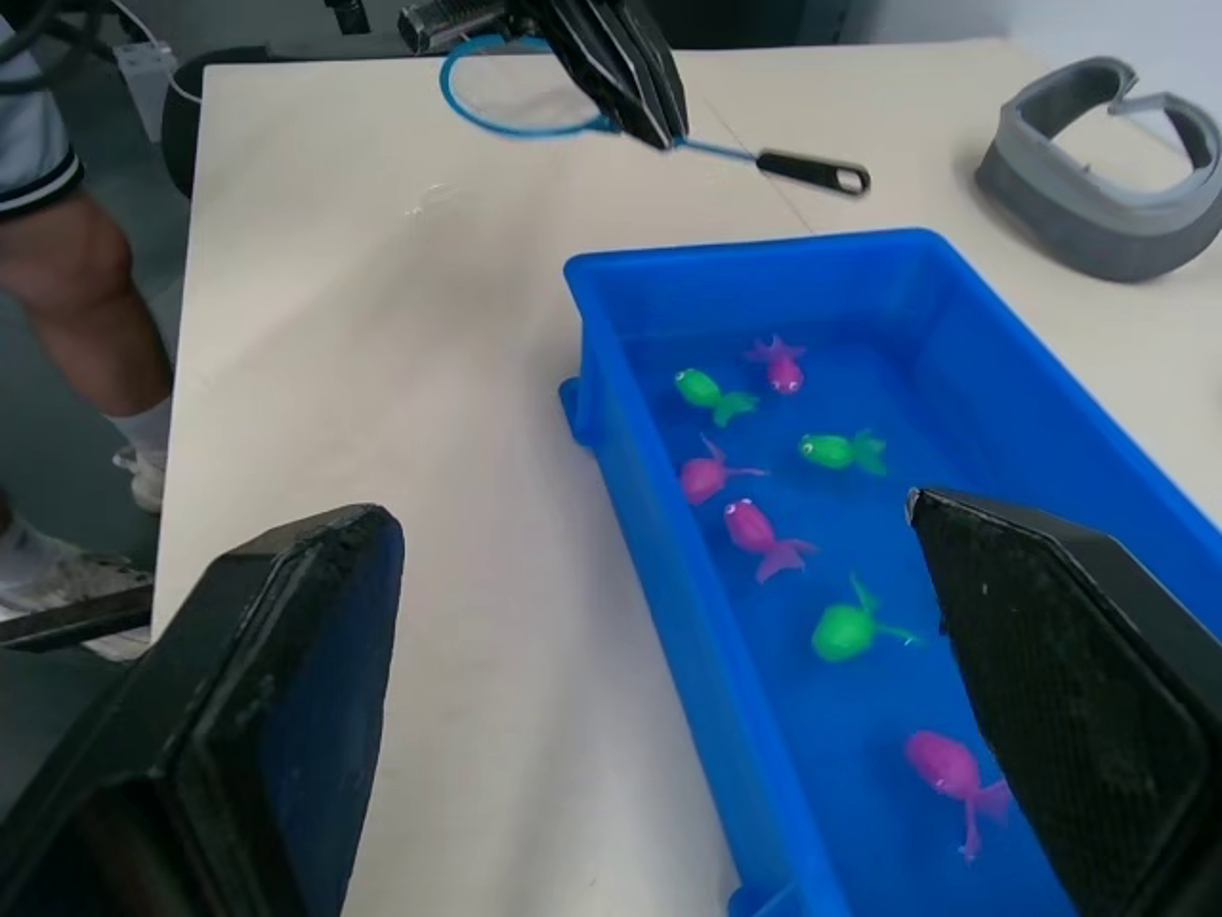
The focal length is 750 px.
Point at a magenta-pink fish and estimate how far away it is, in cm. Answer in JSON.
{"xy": [787, 377], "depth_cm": 36.5}
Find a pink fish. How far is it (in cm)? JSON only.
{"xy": [749, 526], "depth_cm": 30.6}
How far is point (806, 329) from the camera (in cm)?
37.3
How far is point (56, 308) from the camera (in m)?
0.84
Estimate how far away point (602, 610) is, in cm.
30.3
